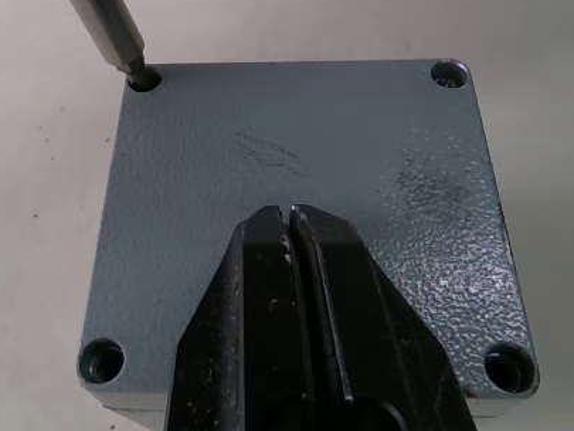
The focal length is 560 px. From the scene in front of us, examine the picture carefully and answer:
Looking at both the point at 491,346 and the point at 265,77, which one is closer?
the point at 491,346

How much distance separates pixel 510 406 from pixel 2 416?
0.403ft

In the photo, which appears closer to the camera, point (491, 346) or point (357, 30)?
point (491, 346)

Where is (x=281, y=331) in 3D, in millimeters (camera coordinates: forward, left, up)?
(67, 1, -14)

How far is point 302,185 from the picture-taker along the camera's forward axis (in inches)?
4.37

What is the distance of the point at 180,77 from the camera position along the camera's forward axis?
12.1 cm

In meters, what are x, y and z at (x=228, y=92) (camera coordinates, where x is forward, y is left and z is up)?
(0.120, 0.013, 0.027)

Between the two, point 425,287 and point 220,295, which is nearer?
point 220,295

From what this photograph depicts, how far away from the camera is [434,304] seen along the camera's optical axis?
101 mm

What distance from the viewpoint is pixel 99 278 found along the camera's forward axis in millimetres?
102

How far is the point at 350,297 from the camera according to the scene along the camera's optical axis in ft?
0.240

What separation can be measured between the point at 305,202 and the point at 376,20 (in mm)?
128

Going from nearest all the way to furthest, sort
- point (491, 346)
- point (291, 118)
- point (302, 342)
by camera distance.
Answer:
point (302, 342) → point (491, 346) → point (291, 118)

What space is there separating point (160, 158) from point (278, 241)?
0.038 meters

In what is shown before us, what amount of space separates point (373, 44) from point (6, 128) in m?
0.135

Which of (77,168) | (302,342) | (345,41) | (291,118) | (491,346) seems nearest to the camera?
(302,342)

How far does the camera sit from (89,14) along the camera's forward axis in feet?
0.361

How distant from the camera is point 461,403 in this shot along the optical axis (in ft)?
0.210

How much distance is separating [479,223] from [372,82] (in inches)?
1.49

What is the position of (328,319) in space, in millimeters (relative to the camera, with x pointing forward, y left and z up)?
(69, -5, -13)

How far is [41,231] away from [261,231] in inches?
4.13

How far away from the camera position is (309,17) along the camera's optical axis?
21.1 cm

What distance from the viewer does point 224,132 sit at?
0.378 ft
